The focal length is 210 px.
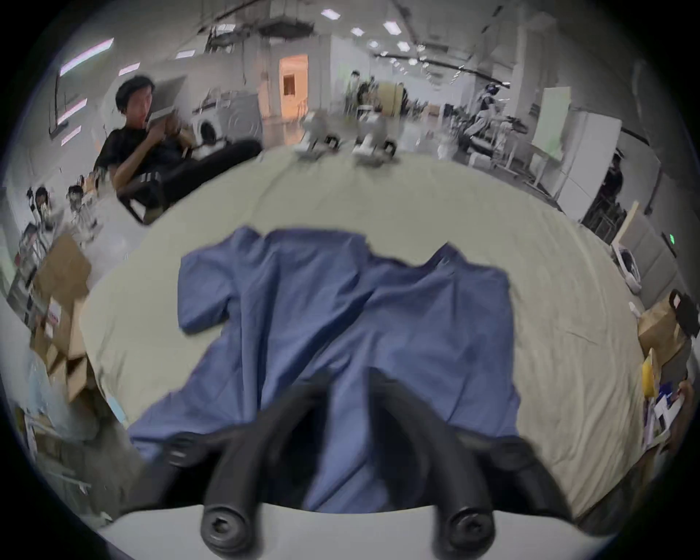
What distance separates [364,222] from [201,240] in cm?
31.3

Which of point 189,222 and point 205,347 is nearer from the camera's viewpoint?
point 205,347

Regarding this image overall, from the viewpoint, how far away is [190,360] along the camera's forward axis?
186mm

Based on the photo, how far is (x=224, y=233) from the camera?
33.9 cm

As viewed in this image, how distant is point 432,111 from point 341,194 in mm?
6435

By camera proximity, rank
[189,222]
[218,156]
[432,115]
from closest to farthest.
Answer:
[189,222], [218,156], [432,115]

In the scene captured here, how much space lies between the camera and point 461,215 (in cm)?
40.8

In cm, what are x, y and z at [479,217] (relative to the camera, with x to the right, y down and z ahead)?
(30.5, -15.1, 41.3)

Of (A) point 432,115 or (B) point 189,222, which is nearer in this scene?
(B) point 189,222

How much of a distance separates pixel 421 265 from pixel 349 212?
0.595 feet

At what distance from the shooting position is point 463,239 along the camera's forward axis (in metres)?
0.35

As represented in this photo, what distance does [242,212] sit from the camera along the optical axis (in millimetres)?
389

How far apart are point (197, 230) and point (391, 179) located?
0.49 metres

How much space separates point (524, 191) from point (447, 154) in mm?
2727

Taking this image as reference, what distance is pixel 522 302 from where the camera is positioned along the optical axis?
0.26m

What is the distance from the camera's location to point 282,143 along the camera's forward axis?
2909 millimetres

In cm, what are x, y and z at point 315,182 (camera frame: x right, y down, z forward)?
(-8.7, -24.8, 47.9)

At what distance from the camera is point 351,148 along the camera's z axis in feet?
2.34

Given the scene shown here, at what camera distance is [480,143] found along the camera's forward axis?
2597 mm

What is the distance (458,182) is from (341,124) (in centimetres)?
460.5

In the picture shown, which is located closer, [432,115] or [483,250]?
[483,250]

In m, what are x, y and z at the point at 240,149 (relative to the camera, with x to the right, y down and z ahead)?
(-0.431, -0.517, 0.632)

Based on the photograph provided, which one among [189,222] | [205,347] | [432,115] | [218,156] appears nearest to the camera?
[205,347]
